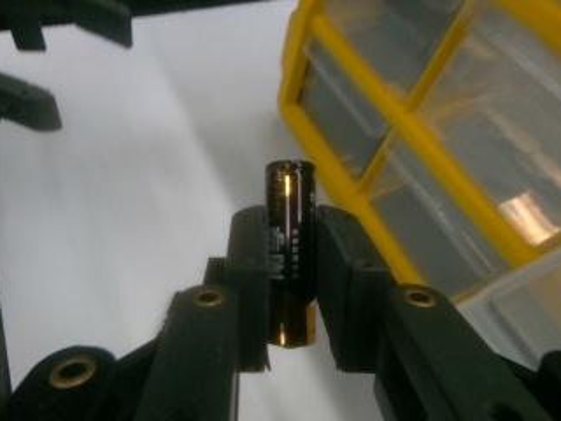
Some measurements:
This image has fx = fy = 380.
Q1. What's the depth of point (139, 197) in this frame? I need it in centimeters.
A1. Roughly 32.6 centimeters.

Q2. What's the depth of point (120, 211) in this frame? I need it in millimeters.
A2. Depth: 315 millimeters.

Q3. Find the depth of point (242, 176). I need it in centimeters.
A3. Approximately 35.8 centimeters.

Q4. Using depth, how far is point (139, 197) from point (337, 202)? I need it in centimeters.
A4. 17.7 centimeters

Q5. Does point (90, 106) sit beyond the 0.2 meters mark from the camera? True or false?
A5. true

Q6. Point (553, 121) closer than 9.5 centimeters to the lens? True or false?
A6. false

